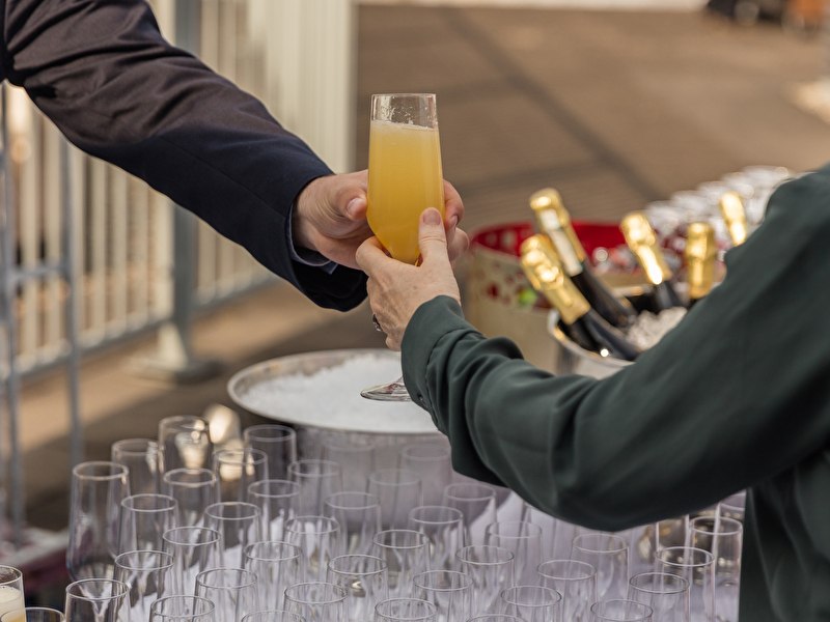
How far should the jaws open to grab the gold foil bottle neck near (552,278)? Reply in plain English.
0.03 m

